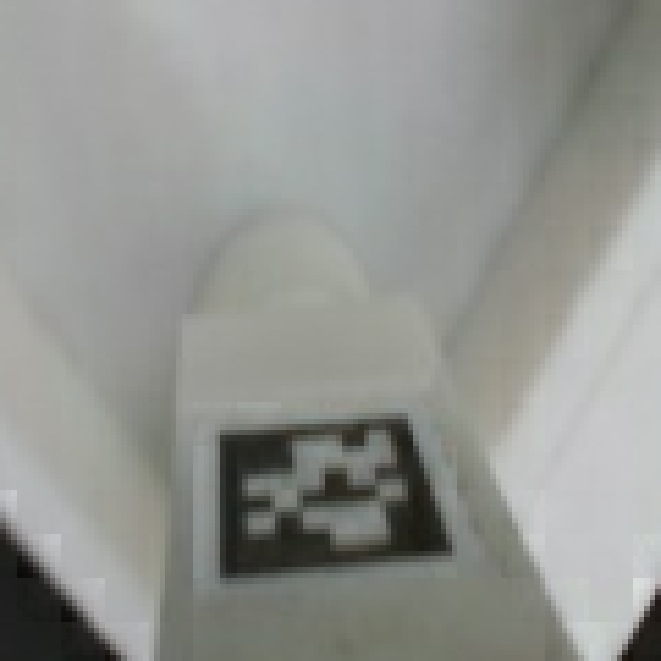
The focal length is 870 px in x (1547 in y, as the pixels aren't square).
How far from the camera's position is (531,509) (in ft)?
0.407

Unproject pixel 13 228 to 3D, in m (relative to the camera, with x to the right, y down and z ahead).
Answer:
(-0.049, -0.009, 0.134)

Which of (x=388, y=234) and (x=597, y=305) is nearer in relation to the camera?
(x=597, y=305)

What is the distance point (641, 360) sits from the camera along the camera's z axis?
4.82 inches

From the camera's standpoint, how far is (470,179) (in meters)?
0.143

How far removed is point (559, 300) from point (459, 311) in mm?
25

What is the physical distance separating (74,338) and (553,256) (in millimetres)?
75

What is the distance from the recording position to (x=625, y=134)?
4.84 inches

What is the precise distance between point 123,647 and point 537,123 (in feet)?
0.262

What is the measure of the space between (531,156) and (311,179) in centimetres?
3.6

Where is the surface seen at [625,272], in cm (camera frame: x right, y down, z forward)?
(4.0, -0.4, 12.1)

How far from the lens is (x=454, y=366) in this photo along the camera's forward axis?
0.464 feet

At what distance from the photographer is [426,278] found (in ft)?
0.475

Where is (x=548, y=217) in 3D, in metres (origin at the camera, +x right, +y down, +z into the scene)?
(0.033, -0.009, 0.133)

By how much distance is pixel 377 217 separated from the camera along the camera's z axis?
0.142 meters

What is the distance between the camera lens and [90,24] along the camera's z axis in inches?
5.16

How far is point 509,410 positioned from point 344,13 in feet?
0.141

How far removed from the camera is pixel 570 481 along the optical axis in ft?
0.406

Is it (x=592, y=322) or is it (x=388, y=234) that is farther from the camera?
(x=388, y=234)
